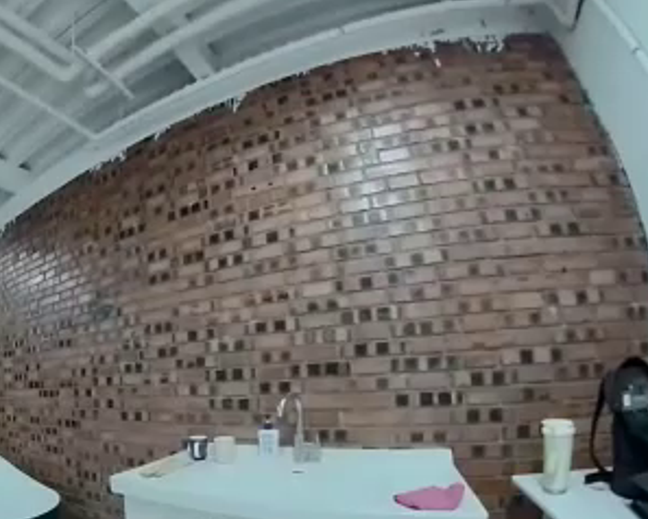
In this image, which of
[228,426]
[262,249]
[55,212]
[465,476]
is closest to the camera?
[465,476]

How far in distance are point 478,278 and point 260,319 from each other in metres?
0.806

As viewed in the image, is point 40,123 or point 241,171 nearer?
point 241,171

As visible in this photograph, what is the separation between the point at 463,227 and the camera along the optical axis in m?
1.259

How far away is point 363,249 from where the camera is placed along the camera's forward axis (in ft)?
4.245

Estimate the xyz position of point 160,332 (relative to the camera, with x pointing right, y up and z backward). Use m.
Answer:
(-0.729, -0.309, -1.340)

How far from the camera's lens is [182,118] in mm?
1685

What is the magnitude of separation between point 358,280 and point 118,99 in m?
1.896

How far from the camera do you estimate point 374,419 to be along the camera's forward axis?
3.594ft

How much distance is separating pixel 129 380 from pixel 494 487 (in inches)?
62.29

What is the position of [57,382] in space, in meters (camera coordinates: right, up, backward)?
(-1.498, -0.641, -1.373)

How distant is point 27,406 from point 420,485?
7.384 ft

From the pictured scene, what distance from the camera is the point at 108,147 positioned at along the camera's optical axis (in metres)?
1.737

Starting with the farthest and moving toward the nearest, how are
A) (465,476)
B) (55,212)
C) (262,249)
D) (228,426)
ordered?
(55,212), (262,249), (228,426), (465,476)

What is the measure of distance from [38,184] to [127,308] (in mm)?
1465

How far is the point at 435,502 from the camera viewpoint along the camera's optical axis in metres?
0.653

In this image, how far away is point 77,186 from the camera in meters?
1.754

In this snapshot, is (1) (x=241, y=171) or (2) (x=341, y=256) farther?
(1) (x=241, y=171)

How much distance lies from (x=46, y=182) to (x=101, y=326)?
131.1cm

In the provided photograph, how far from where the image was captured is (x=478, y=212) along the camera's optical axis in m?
1.265

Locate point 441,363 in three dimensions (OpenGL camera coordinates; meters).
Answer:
(0.413, -0.329, -1.126)

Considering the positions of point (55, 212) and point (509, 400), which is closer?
point (509, 400)

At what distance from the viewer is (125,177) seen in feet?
5.452
